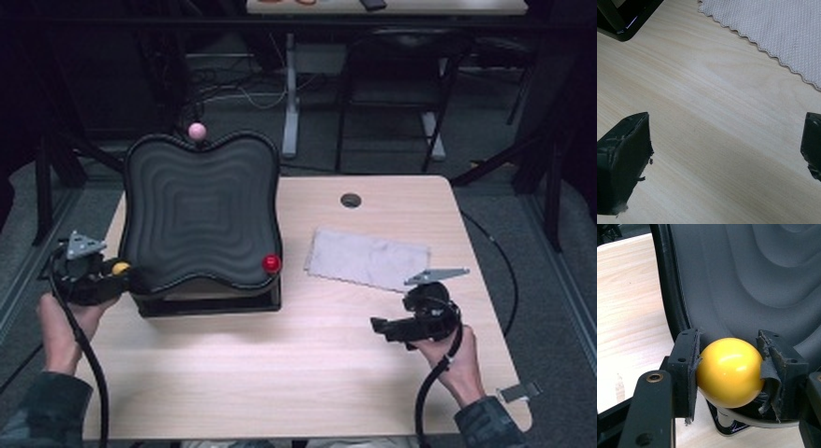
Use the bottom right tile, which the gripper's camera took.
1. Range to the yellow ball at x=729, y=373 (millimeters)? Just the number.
85
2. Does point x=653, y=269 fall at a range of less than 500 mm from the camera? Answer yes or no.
yes
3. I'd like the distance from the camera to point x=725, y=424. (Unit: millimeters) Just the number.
192
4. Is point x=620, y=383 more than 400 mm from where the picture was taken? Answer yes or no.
no
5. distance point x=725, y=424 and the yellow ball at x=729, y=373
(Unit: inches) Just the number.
5.0
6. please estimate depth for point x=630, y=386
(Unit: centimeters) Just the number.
23.4
